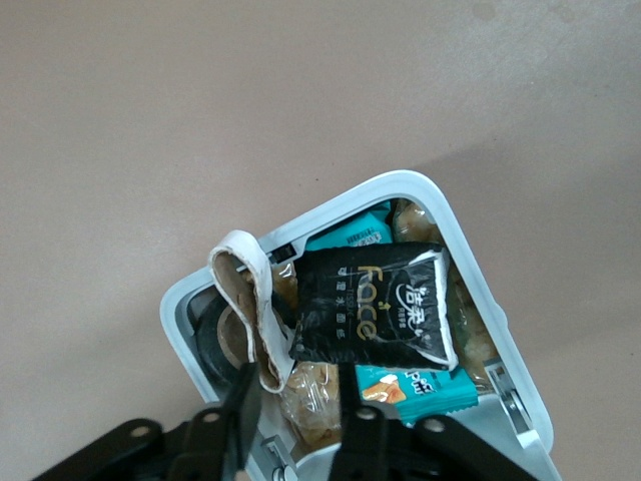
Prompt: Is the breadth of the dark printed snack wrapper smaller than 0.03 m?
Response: Nope

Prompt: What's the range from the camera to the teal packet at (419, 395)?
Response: About 0.187 m

